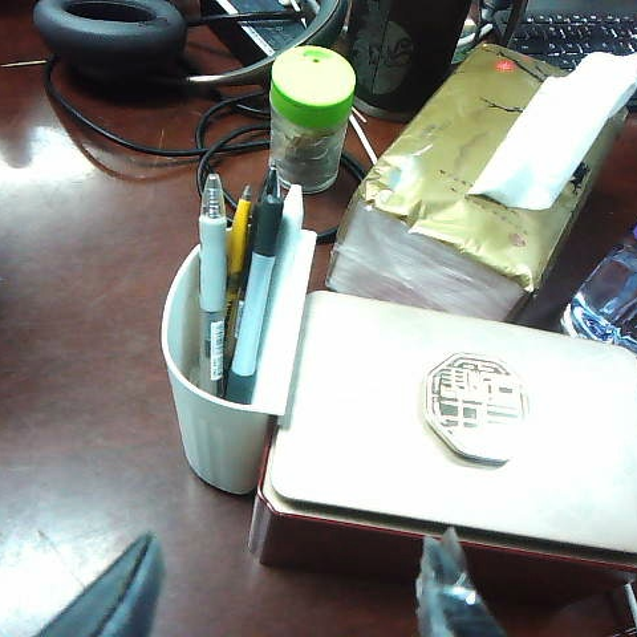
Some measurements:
Of the white pen holder located at (x=223, y=434) and the green-lidded jar, the object farther from the gripper's fingertips is the green-lidded jar.
To reach the gold-wrapped box located at (x=424, y=244), the green-lidded jar would have to move horizontally in the image, toward the right.
The way the green-lidded jar must go, vertically in the frame, to land at the gold-wrapped box located at (x=424, y=244) is down.
